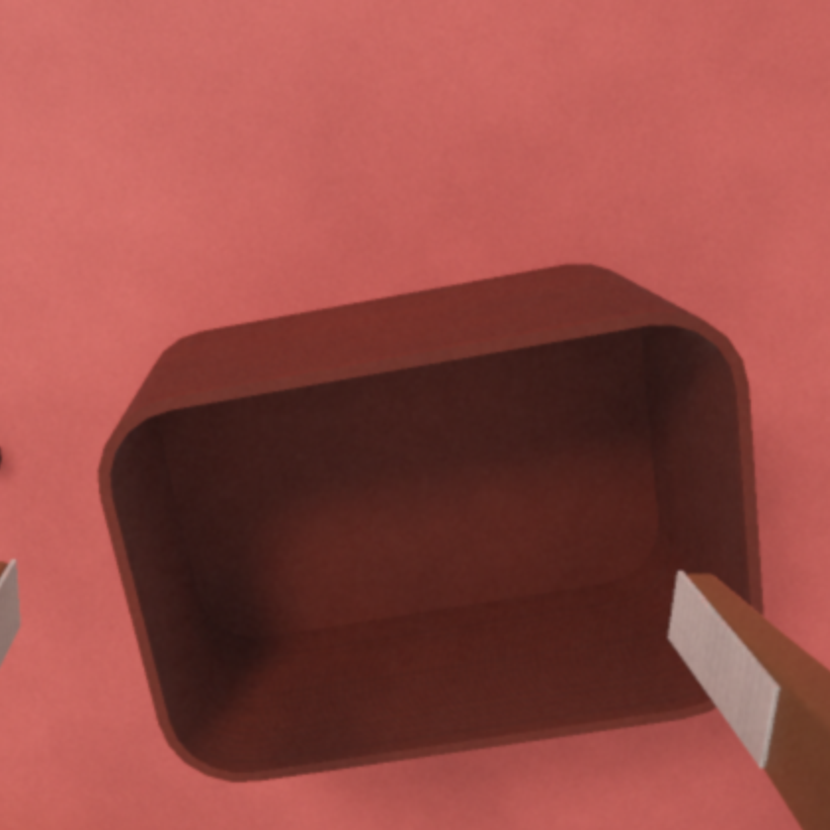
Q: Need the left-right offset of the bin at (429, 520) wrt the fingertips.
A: 31 mm to the right
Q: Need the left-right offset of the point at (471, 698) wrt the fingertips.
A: 36 mm to the right
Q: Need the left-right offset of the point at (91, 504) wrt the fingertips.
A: 64 mm to the left
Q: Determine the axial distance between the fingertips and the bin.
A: around 122 mm
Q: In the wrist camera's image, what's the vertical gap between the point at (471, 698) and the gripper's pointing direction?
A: 66 mm down
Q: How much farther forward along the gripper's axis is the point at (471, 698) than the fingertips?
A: around 75 mm
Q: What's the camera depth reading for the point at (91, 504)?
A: around 285 mm
